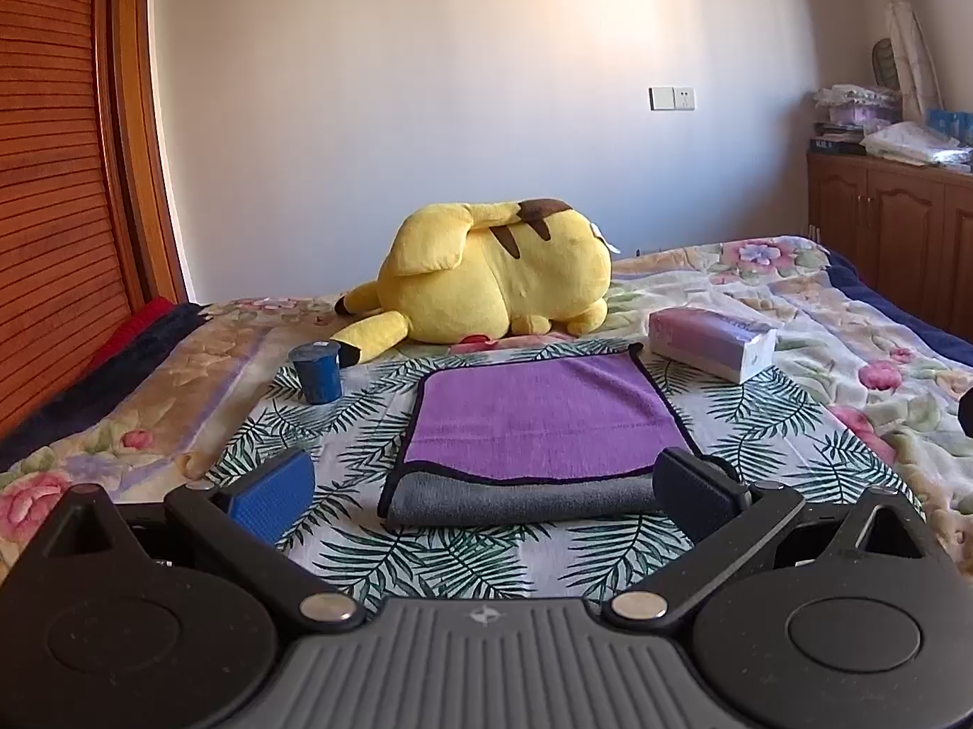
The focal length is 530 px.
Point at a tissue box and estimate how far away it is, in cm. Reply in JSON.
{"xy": [731, 349], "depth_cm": 57.3}
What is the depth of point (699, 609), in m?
0.060
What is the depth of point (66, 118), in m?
0.642
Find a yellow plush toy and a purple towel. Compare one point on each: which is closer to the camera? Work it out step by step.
Yellow plush toy: pixel (515, 266), depth: about 83.0 cm
Purple towel: pixel (559, 439), depth: about 51.1 cm
Compare the depths: 51.1 < 83.0
Answer: purple towel
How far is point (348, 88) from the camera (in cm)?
164.7
